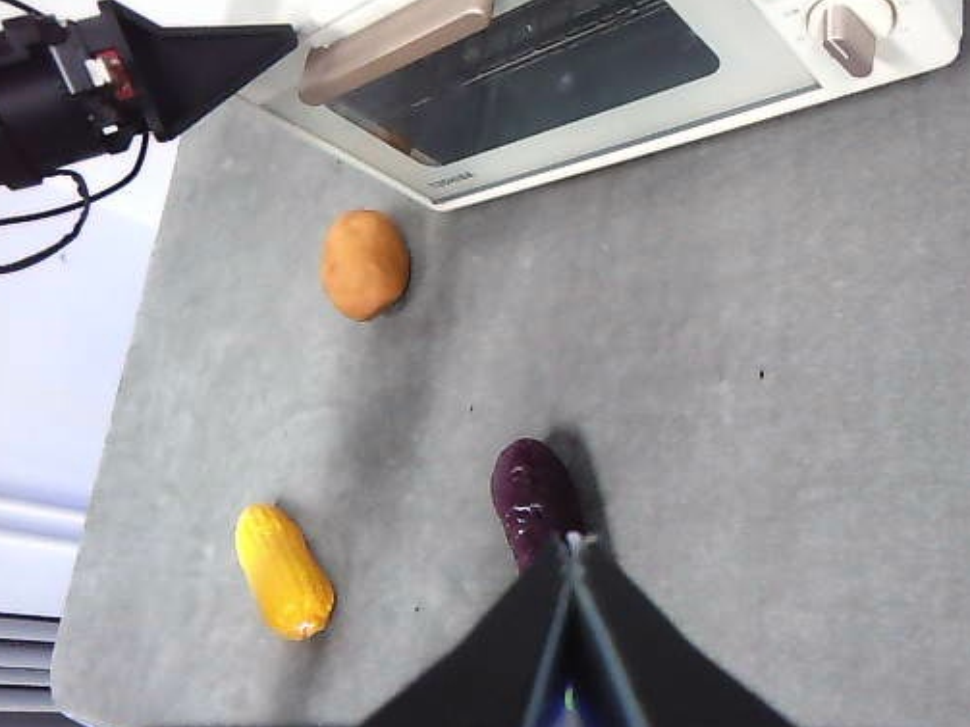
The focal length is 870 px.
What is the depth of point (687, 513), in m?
0.46
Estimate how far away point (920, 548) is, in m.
0.38
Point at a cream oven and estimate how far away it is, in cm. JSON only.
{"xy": [583, 70], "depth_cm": 44.6}
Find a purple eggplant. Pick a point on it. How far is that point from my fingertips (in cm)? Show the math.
Where the fingertips would meet: at (579, 560), depth ≈ 13.4 cm
Purple eggplant: at (533, 496), depth ≈ 48.6 cm
Forward = object depth − fingertip depth = 48.6 − 13.4 = 35.2 cm
Right of the fingertips ≈ -2.6 cm
Down from the fingertips ≈ 3.2 cm
Distance = √(forward² + right² + down²) = √(35.2² + (-2.6)² + 3.2²) = 35.4 cm
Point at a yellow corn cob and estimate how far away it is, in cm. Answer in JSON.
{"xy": [284, 573], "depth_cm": 60.9}
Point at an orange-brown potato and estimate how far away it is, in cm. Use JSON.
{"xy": [365, 263], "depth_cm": 62.8}
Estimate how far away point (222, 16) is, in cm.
47.1
